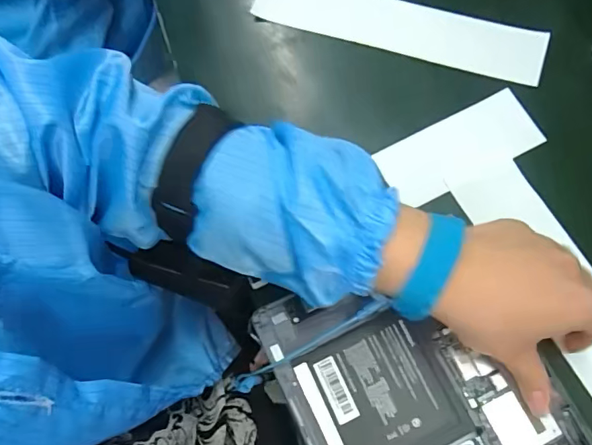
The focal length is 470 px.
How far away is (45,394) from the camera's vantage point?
0.643 ft

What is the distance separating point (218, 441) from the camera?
33.4 cm

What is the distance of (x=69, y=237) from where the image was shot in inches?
9.08

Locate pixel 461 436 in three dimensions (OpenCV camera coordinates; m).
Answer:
(0.109, 0.141, 0.295)

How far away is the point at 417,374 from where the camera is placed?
0.313 metres

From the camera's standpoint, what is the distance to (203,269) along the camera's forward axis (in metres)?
0.317

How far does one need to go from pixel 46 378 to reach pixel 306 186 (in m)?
0.142

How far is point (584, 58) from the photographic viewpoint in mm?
400

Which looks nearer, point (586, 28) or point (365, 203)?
point (365, 203)

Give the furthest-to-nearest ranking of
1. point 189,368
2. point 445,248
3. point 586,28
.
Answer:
point 586,28 > point 189,368 > point 445,248

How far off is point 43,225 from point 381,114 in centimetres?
27.4

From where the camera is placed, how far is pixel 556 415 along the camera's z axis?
29.4 cm

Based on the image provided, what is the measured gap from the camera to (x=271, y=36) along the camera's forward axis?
1.479 ft

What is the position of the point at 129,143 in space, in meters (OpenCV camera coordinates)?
(-0.083, -0.040, 0.251)

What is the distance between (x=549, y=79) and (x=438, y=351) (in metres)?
0.261

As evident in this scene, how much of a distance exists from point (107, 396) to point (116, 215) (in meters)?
0.098

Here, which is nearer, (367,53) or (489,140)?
(489,140)

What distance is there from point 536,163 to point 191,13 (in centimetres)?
35.9

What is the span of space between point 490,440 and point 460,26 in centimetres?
34.6

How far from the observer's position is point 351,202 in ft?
0.802

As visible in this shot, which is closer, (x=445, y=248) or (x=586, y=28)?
(x=445, y=248)

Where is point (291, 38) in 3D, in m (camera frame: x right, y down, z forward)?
(-0.002, -0.170, 0.448)

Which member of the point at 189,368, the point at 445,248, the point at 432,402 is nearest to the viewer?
the point at 445,248
